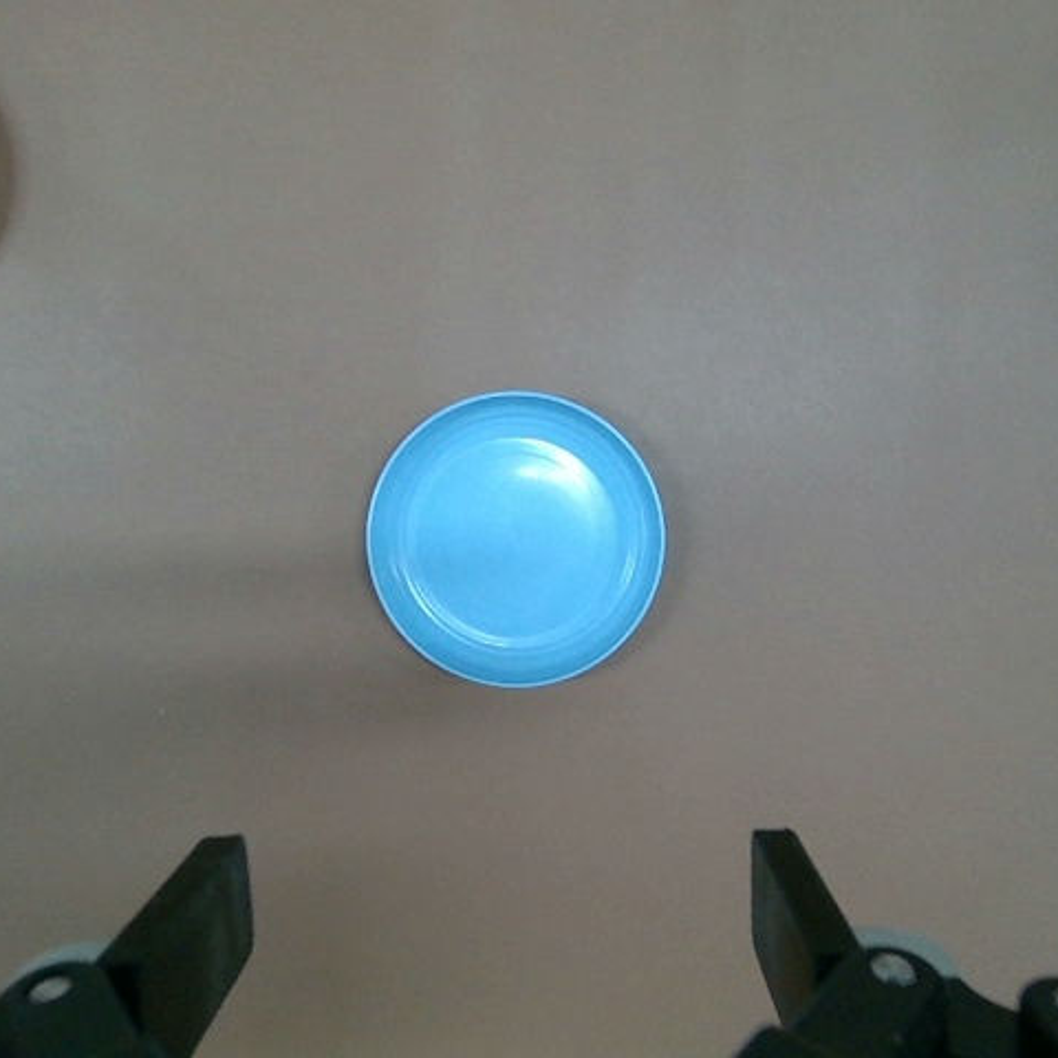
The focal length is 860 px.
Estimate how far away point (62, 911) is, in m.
0.618
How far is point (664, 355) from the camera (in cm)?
57.8
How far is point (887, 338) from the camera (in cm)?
57.5
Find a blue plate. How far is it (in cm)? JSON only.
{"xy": [516, 541], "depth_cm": 58.3}
